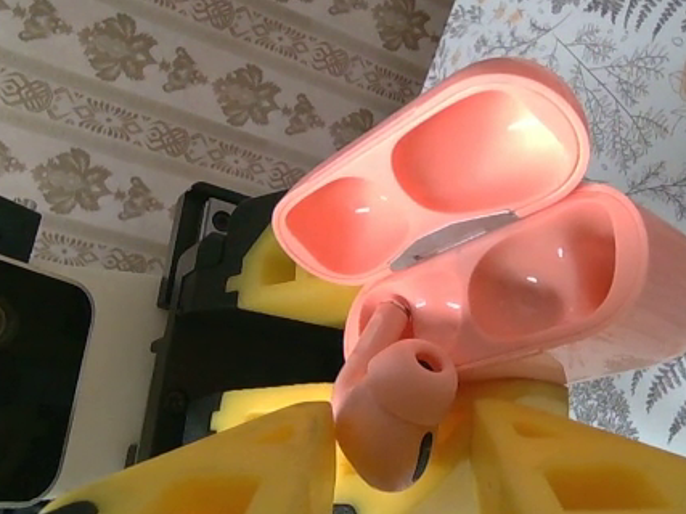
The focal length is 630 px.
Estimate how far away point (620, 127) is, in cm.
38.8
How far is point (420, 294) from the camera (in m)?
0.099
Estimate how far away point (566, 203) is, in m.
0.089
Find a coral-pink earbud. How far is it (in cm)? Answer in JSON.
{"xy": [396, 386], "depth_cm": 8.0}
